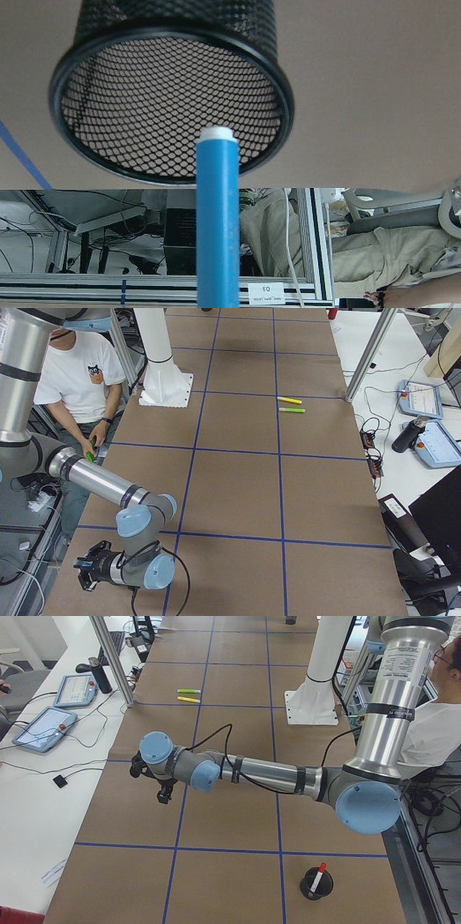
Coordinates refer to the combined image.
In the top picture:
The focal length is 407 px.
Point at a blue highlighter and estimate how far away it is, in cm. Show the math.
Position in the image: (218, 264)
Endpoints: (196, 275), (238, 274)
Size in the image = √((238 - 196)² + (275 - 274)²) = 42 px
Real size ≈ 1.2 cm
Distance = focal length × real size / size in the image = 407 × 1.2 / 42 = 11.6 cm
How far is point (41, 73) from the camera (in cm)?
32.5
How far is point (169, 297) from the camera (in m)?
0.834
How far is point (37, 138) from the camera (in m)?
0.416
